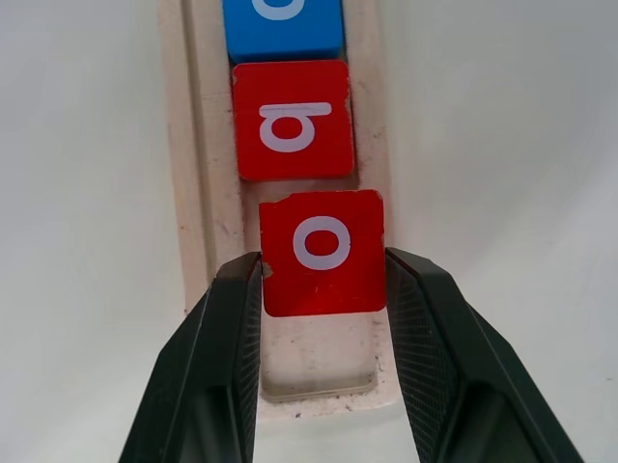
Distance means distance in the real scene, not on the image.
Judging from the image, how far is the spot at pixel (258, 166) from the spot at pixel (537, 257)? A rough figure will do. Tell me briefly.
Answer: It's about 10 cm.
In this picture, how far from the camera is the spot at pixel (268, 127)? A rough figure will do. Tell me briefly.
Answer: Its depth is about 11 cm.
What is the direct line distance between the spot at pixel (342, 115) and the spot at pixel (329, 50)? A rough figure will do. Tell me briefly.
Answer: I'd say 2 cm.
